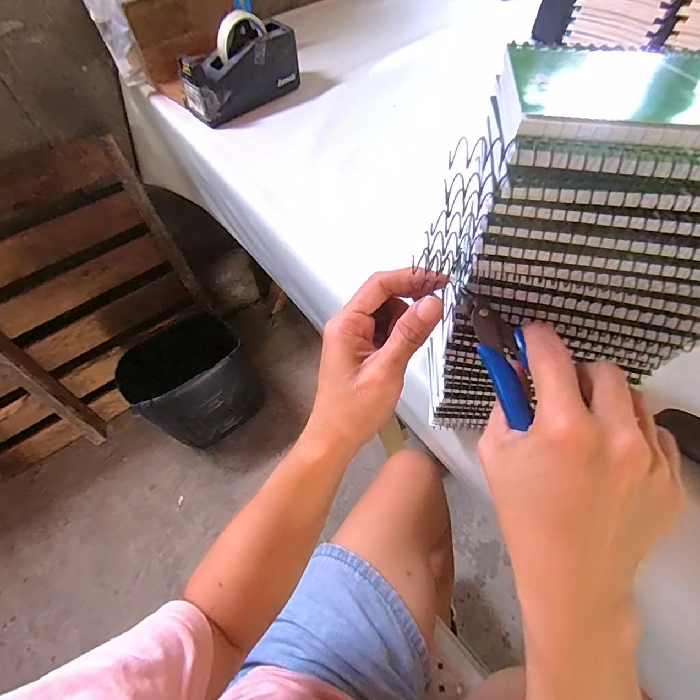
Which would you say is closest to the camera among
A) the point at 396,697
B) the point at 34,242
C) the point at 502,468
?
the point at 502,468

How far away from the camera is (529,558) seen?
0.18m

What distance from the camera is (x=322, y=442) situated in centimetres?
24.2

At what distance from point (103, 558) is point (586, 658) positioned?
124.4 cm

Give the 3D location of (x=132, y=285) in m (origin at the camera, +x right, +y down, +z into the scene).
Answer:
(-0.611, -0.182, 1.063)

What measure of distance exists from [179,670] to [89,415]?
1149 mm

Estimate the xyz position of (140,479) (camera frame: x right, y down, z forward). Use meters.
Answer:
(-0.620, 0.380, 1.128)

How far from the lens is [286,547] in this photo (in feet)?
0.91

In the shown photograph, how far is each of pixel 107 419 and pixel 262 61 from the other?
109.2cm

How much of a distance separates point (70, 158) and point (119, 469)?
84.5cm

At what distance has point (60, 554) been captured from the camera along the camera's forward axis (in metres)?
1.04

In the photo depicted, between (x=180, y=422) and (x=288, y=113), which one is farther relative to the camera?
(x=180, y=422)

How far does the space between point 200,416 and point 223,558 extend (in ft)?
2.58

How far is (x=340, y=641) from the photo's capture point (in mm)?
404

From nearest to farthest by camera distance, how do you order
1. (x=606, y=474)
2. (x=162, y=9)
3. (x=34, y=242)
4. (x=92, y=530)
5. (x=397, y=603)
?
(x=606, y=474) < (x=397, y=603) < (x=162, y=9) < (x=34, y=242) < (x=92, y=530)

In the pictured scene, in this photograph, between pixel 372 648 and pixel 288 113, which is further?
pixel 288 113

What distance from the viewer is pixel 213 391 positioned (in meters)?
0.97

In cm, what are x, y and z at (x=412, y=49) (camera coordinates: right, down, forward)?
(12.4, -60.2, 76.4)

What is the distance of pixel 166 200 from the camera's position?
3.547 ft

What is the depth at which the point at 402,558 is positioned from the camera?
48.3cm

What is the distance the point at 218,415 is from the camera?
1.06 m

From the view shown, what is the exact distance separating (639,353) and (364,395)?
0.17 m

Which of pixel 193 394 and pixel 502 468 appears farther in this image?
pixel 193 394
